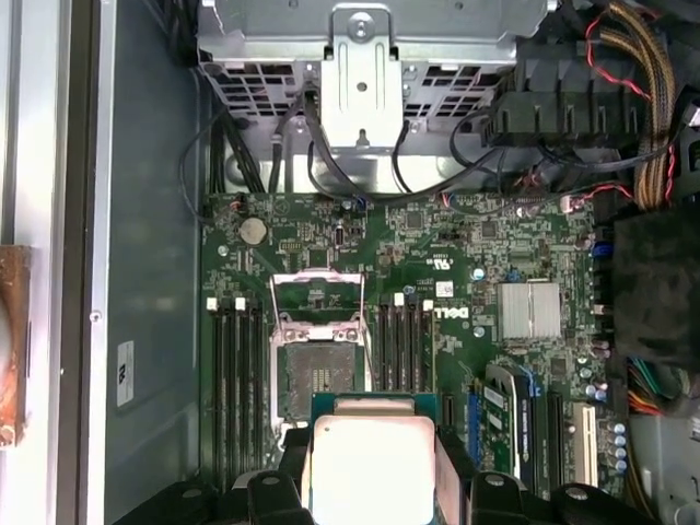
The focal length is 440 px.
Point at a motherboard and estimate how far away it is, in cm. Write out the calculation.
Pixel: (455, 295)
Edge pixels: (200, 345), (605, 345)
Size in the image = 605 - 200 = 405 px
Physical size ≈ 30.5 cm
Depth = focal length · physical size / size in the image = 440 · 30.5 / 405 = 33.1 cm
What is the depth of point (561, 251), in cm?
33.6
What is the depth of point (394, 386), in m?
0.325
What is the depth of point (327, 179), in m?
0.347
